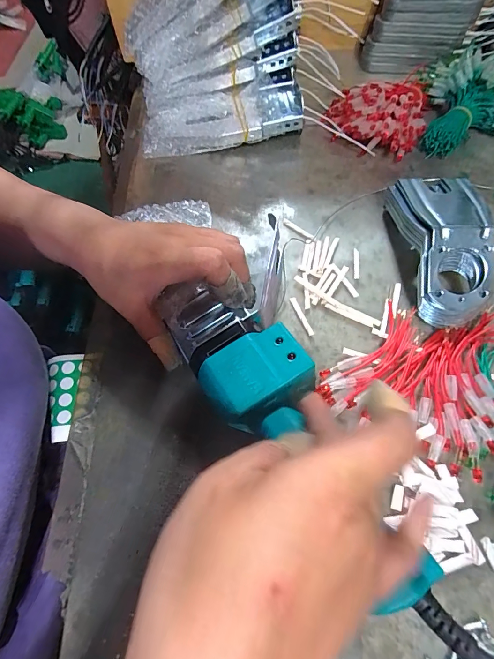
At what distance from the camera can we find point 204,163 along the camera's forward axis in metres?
0.404

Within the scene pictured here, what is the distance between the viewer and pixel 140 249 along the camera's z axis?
251 mm

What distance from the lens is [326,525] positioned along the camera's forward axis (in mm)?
116

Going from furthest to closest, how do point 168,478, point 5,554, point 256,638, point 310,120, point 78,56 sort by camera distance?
point 78,56, point 310,120, point 168,478, point 5,554, point 256,638

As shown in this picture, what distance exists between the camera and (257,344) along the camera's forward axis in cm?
23.5

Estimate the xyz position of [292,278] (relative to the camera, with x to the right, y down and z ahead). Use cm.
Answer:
(4.2, -4.8, 32.3)

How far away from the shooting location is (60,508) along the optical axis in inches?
9.28

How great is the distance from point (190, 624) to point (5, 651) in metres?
0.225

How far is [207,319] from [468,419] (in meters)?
0.201

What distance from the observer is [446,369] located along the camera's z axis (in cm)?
27.5

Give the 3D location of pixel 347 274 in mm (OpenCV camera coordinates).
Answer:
(91, -51, 322)

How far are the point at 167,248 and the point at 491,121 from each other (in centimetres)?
40.0

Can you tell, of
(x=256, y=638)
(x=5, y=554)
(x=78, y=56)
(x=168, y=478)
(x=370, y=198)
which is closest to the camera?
(x=256, y=638)

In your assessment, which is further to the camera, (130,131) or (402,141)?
(130,131)

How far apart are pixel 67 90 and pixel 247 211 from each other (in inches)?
80.65

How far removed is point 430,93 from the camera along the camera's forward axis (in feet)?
1.333

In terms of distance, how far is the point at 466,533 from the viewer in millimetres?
228

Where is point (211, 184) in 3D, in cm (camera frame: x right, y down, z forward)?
(-4.0, -16.3, 38.8)

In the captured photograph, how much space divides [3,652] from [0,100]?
2.128 m

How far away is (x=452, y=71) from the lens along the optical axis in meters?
0.384

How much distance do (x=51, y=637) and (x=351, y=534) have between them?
0.858 ft

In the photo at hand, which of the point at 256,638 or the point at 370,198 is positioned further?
the point at 370,198

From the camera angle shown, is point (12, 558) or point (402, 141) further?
point (402, 141)
